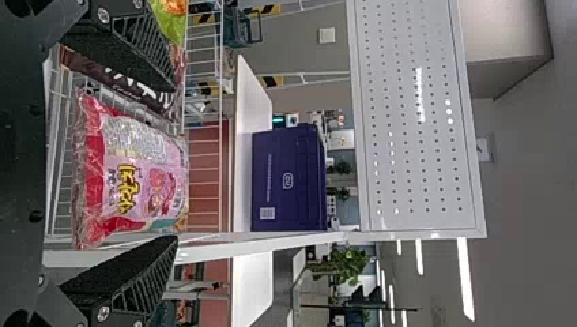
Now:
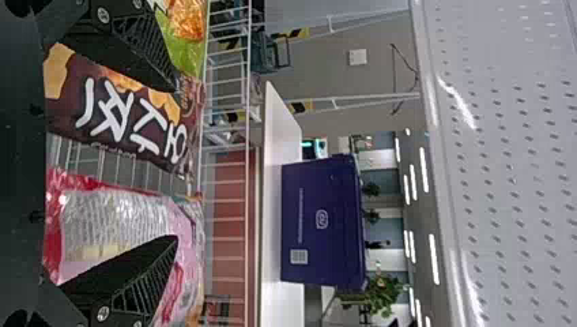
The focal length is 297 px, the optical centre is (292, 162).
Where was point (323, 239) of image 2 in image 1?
[288, 197]
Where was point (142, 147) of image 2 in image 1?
[144, 93]
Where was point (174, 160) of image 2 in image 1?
[166, 106]
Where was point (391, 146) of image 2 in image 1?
hidden
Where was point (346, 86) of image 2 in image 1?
[315, 63]
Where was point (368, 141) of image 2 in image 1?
[340, 120]
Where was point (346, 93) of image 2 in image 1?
[314, 69]
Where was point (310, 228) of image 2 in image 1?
[278, 188]
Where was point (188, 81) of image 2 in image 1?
[174, 47]
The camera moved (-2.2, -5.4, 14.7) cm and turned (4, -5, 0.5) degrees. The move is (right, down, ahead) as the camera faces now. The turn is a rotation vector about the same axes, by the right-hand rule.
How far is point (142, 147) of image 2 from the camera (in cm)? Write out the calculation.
Same point in image 1: (144, 93)
Lens distortion: small
With the camera's turn undone = (144, 93) rotated by (-4, 5, -0.5) degrees = (176, 118)
Shift in x = 176 - 142 = 34 px
Pixels from centre = 176 - 292 = -116 px
Depth = (focal length * move right - pixels from centre * move ahead) / shift = (297 * (-2.2) - (-116) * 14.7) / 34 = (-653.4 - (-1705.2)) / 34 = 1051.8 / 34 = 30.9 cm
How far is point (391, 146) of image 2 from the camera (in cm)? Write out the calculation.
Same point in image 1: hidden, so can't triangulate
Depth ≈ 912.5 cm
